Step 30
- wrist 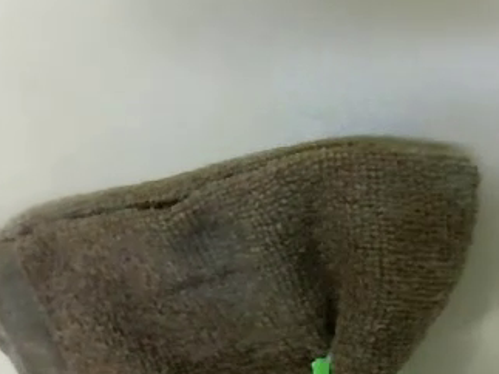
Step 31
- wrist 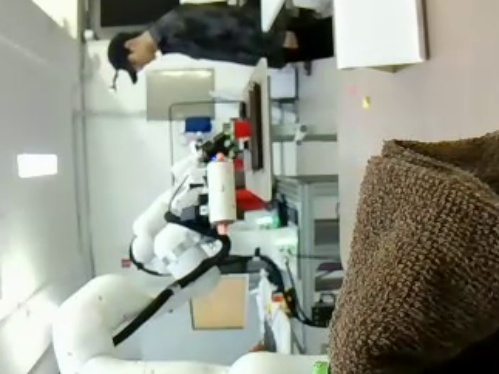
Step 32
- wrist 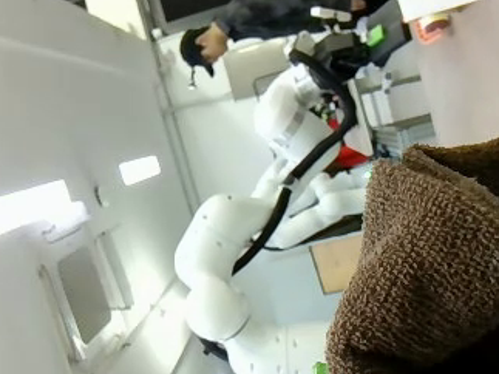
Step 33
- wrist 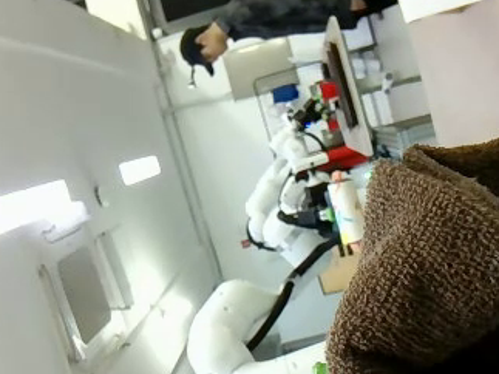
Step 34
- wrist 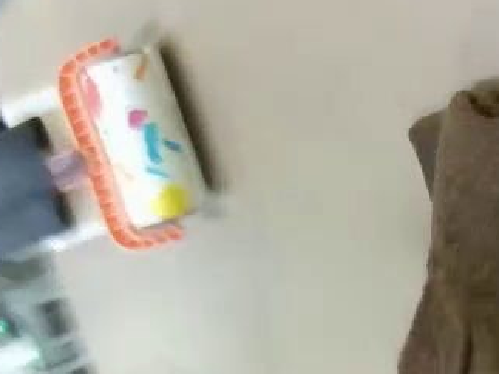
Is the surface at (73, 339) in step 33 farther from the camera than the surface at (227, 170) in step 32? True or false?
False.
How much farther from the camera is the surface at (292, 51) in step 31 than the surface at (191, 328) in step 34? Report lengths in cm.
189
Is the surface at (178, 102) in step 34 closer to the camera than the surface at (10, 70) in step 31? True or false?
True.
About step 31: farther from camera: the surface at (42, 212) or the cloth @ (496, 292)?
surface at (42, 212)
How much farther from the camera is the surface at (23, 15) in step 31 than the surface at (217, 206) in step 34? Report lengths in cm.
400
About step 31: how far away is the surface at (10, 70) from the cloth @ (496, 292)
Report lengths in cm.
450
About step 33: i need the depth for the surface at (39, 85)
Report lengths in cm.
346
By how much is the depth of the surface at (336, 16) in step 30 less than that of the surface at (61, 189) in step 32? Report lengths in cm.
323
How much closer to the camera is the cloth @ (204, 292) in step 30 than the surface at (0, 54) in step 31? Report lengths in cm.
371
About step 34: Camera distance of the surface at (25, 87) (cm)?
60
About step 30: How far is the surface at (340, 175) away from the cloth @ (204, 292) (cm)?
5
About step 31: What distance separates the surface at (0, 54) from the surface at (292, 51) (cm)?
256
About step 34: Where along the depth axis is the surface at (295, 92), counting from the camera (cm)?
28
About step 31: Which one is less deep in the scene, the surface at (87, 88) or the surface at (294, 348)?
surface at (294, 348)
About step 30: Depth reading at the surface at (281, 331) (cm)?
14
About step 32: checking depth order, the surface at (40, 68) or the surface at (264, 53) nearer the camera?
surface at (40, 68)
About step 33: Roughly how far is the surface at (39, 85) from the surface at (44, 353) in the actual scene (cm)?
174
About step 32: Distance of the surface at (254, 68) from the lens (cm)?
608
